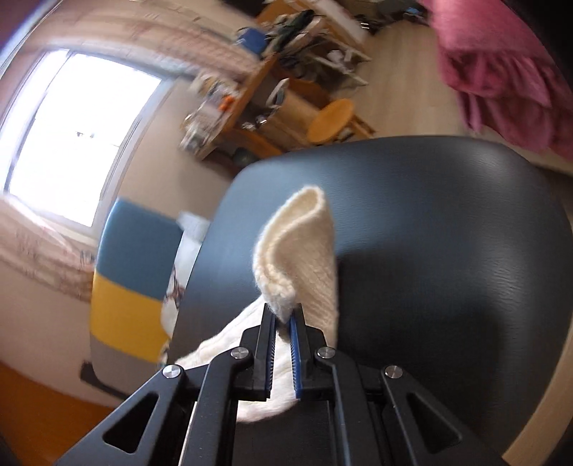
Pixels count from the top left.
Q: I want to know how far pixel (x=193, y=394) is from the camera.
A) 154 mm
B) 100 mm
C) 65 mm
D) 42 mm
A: C) 65 mm
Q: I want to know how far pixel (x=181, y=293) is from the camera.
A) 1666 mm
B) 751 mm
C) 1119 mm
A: B) 751 mm
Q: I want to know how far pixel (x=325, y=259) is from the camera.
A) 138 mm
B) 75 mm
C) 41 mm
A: A) 138 mm
